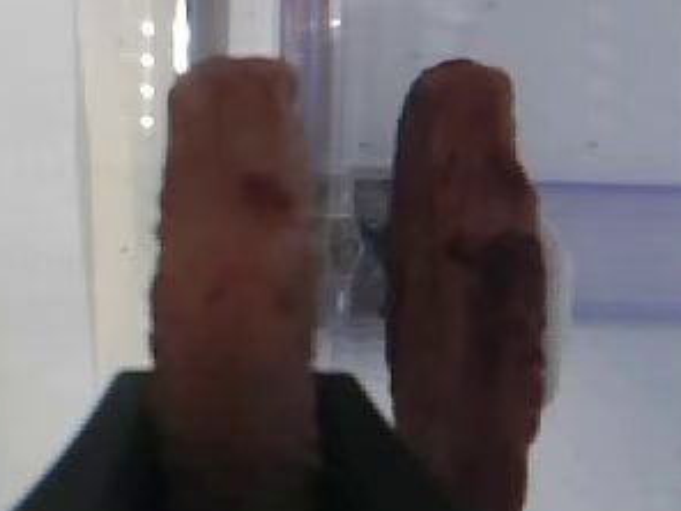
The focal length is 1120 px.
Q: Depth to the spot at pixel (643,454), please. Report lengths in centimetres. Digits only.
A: 28.3
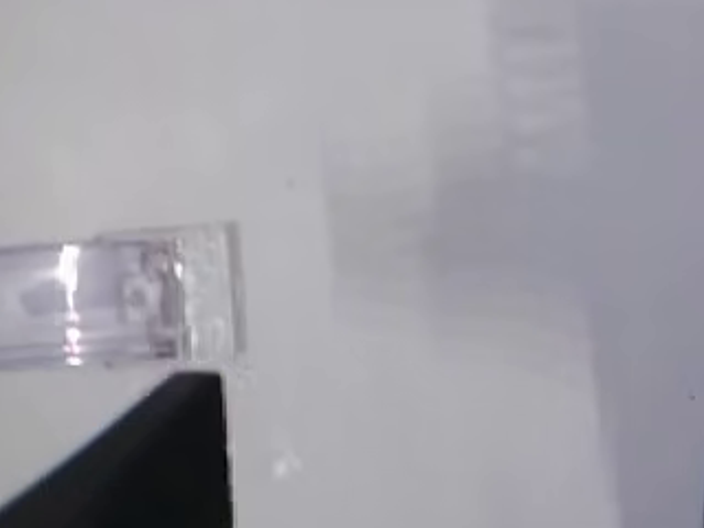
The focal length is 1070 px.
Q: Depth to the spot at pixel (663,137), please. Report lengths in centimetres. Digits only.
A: 30.1
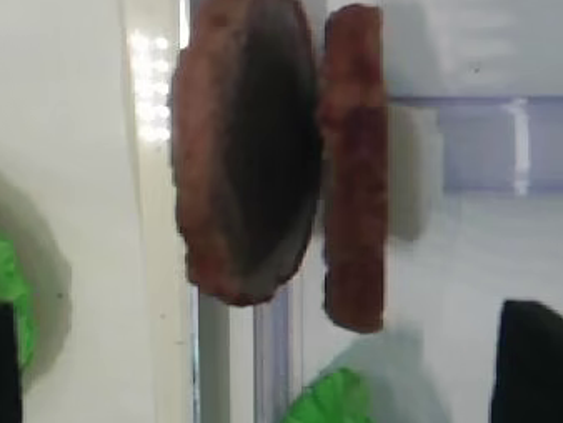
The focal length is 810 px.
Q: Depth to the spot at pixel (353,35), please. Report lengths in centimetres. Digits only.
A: 20.0
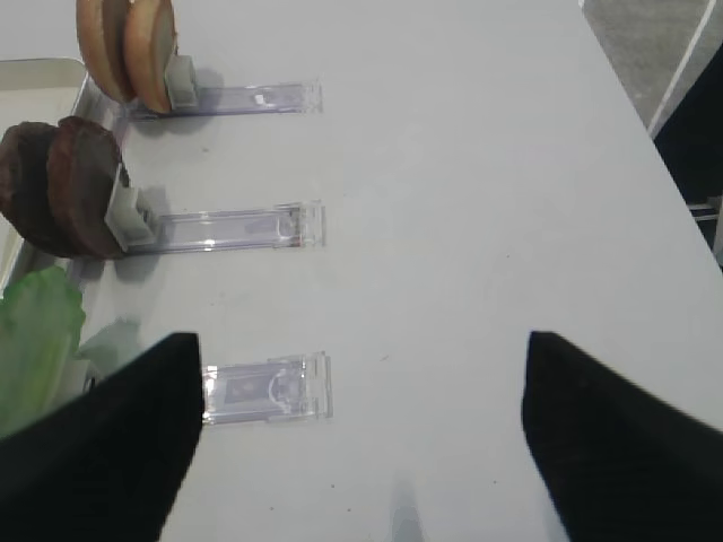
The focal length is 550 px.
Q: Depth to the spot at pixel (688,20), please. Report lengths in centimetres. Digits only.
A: 194.1
